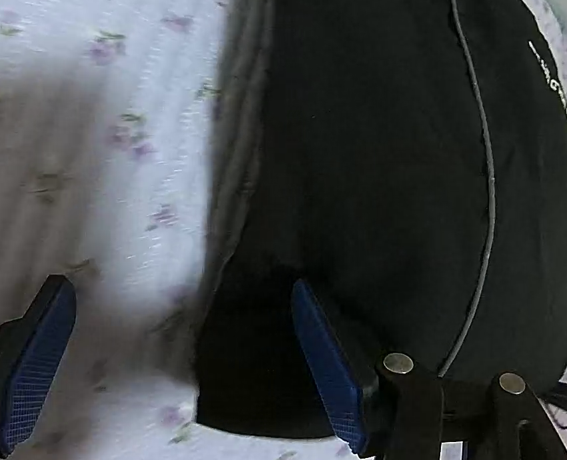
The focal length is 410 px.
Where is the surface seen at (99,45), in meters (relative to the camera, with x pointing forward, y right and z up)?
(0.144, -0.073, 0.075)

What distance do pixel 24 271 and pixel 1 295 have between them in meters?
0.012

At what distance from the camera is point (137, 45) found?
0.155 m

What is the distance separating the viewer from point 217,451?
0.172 metres

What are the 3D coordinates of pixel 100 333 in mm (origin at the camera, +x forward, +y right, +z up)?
(139, -65, -40)

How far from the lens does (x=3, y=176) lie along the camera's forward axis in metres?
0.118

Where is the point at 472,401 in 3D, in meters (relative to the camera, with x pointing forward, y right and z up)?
(0.082, 0.045, -0.040)

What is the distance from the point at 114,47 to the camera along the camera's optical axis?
0.148 m

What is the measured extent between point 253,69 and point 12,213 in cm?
13.4

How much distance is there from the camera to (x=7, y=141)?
0.119m

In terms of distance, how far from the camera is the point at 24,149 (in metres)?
0.123

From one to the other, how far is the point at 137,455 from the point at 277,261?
100 millimetres

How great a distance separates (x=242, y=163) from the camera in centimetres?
18.7

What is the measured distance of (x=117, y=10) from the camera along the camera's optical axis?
0.492ft

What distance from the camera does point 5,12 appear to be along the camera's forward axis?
0.385ft

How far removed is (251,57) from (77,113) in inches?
3.82
